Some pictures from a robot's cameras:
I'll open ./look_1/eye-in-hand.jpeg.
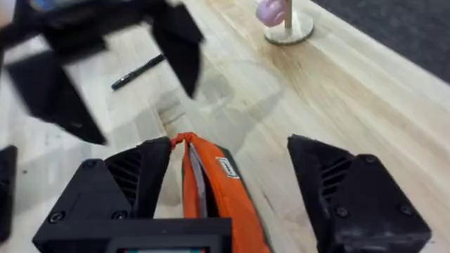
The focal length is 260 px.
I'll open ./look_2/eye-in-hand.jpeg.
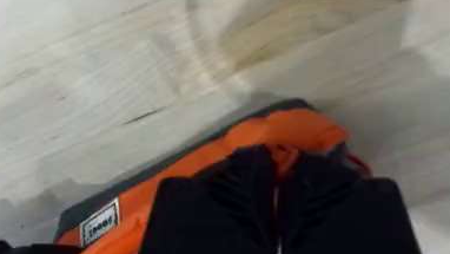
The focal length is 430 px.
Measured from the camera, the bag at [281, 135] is 23.3 cm away.
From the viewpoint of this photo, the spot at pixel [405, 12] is 25.1 cm away.
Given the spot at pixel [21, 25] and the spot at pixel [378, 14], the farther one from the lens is the spot at pixel [21, 25].
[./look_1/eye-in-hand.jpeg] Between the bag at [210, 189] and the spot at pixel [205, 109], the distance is 21.4 cm.
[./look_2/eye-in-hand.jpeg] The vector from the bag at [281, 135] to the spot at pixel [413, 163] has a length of 10.9 cm.
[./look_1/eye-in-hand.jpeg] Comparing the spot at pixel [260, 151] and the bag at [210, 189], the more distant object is the spot at pixel [260, 151].
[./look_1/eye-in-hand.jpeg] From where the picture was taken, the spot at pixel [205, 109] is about 46.1 cm away.
